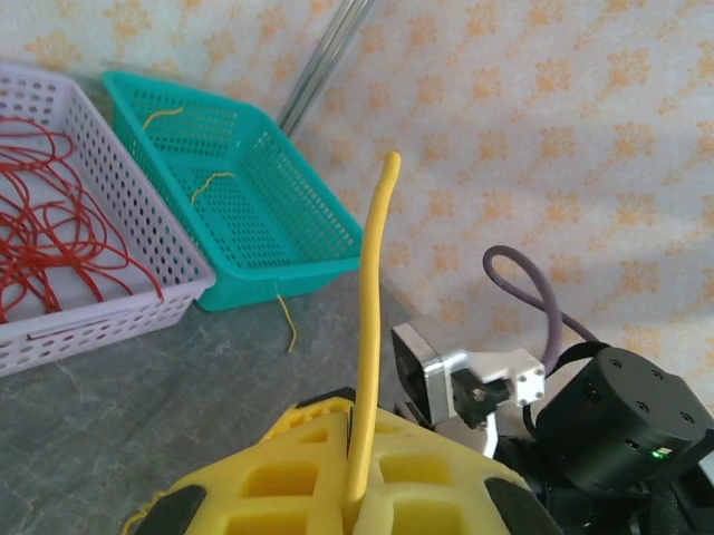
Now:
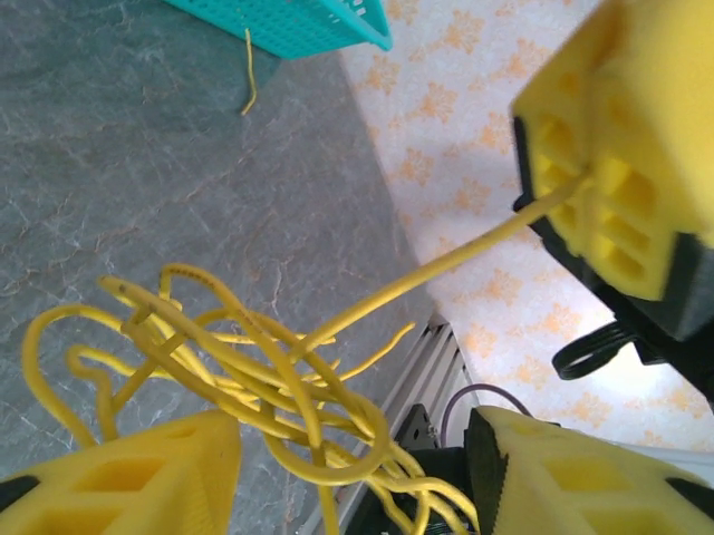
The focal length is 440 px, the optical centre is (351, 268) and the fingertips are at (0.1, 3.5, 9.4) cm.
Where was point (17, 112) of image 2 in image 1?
[160, 426]
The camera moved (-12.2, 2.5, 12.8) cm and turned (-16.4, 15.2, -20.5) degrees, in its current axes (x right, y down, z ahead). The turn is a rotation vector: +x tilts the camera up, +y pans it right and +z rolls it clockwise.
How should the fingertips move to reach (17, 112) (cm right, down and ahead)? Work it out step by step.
Match in image 1: (160, 426)
Lens distortion: small
Without the rotation = (160, 426) rotated by (16.4, -15.2, 20.5) degrees = (-16, 203)
Parallax in y = 203 - 112 = 91 px
Pixels from centre = 203 - 268 = -65 px
Depth = (focal length · move down - pixels from centre · move ahead) / parallax = (440 · 2.5 - (-65) · 12.8) / 91 = (1100 - (-832)) / 91 = 1932 / 91 = 21.2 cm
Right of the camera ≈ -16.3 cm
Down from the camera ≈ -7.6 cm
Offset = (right, down, depth) - fingertips = (-16.3, -7.6, 21.2) - (0.1, 3.5, 9.4) = (-16.4, -11.1, 11.8) cm
Would the fingertips close on that exact spot? no
